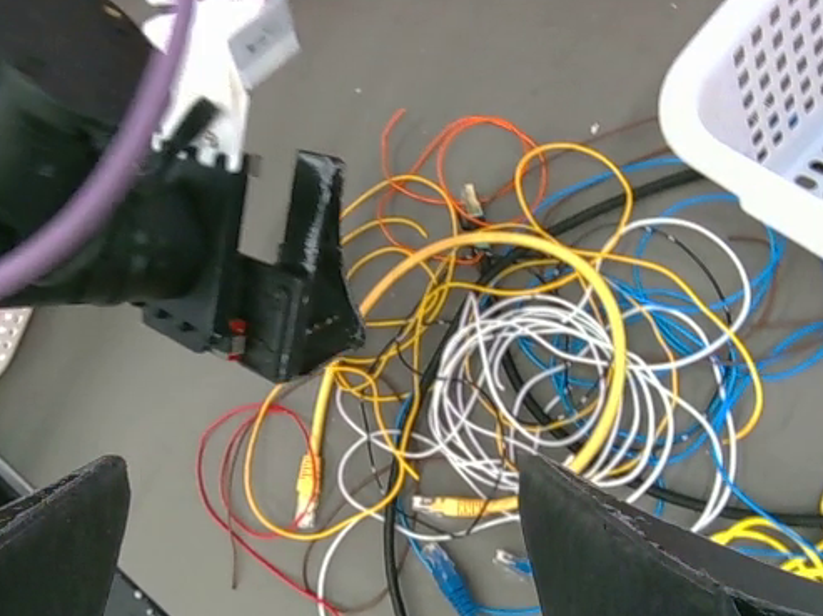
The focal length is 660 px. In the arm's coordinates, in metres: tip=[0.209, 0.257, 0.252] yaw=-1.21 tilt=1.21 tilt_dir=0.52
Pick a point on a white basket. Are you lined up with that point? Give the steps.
White basket: at (763, 107)
Going straight down, the gripper lands at: (491, 541)
Offset right in the image ≈ 0.153 m
Offset up in the image ≈ 0.192 m
Image right, in the arm's axes = (cos(yaw), sin(yaw)) = (cos(-1.21), sin(-1.21)) = (0.353, -0.936)
Image up, in the arm's axes = (-sin(yaw), cos(yaw)) = (0.936, 0.353)
Move = offset right · image right + offset up · image up = 0.153 · (0.353, -0.936) + 0.192 · (0.936, 0.353) = (0.234, -0.075) m
Target = tip + move = (0.209, 0.257) + (0.234, -0.075) = (0.443, 0.182) m
Distance to move = √(0.234² + (-0.075)²) = 0.246 m
Lined up (within 0.02 m)? 0.246 ≥ 0.02, so no
